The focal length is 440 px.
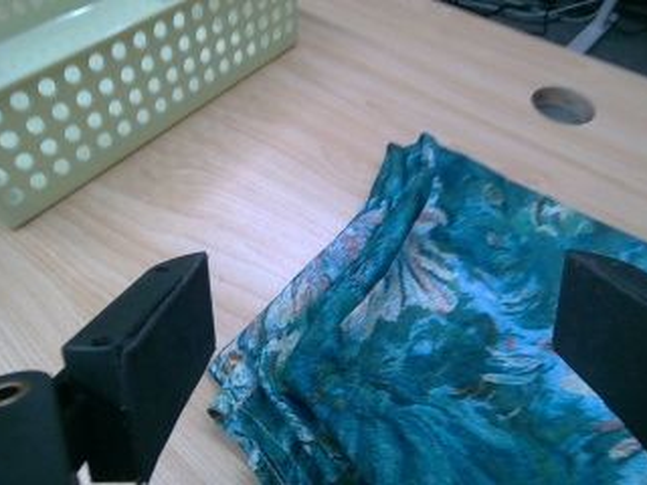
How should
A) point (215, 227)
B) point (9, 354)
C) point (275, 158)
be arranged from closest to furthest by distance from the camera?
point (9, 354), point (215, 227), point (275, 158)

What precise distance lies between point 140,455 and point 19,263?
236 millimetres

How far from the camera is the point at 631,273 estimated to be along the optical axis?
0.080 m

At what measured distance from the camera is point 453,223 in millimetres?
248

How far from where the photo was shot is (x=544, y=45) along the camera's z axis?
394 millimetres

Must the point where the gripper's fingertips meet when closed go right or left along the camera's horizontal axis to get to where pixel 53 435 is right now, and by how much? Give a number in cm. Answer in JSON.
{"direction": "left", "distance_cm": 4.5}

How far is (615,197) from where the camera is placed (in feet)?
0.939

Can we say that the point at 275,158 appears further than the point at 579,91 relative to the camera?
No

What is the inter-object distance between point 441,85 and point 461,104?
0.085ft

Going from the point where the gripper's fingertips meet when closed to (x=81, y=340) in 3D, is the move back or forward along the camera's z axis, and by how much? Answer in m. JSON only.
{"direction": "back", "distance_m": 0.047}

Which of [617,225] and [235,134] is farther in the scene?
[235,134]

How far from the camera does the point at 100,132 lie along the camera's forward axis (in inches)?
10.76

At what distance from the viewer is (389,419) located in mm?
180

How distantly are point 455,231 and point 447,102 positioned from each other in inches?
5.70

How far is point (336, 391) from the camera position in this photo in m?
0.181

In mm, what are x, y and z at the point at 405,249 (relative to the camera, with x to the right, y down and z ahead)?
(42, 4, 224)

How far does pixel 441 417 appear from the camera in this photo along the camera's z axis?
0.607 feet

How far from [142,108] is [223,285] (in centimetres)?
13.5

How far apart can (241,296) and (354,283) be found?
0.072m

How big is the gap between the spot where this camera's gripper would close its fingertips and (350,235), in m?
0.114

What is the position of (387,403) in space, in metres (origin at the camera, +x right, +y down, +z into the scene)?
(0.028, 0.069, 0.188)

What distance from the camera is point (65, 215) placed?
27.3 cm

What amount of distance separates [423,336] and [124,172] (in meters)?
0.218

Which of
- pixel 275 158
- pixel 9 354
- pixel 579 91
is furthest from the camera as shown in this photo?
pixel 579 91

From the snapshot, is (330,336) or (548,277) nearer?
(330,336)

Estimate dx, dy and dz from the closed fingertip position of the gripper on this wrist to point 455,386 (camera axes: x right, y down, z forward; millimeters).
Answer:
(45, 58, 80)

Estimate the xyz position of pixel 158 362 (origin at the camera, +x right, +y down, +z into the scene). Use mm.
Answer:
(-27, 20, 73)
